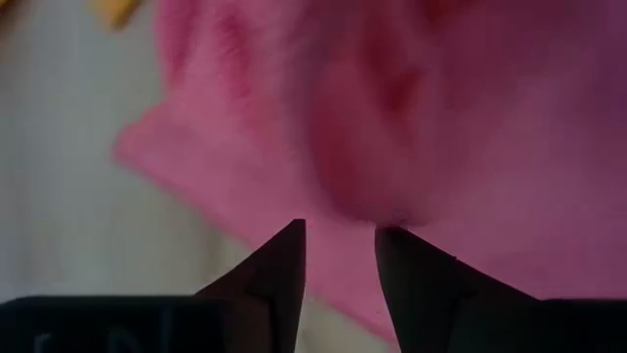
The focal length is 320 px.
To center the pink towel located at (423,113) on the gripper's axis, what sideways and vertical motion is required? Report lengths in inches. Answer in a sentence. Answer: You'd move 1.5 inches right and 1.4 inches up.
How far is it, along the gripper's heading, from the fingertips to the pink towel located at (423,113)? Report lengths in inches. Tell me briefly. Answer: About 1.7 inches.
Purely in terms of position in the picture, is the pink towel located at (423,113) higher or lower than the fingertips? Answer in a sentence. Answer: In the picture, the pink towel located at (423,113) appears higher than the fingertips.
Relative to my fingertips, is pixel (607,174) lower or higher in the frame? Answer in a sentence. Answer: In the frame, pixel (607,174) appears higher than the fingertips.
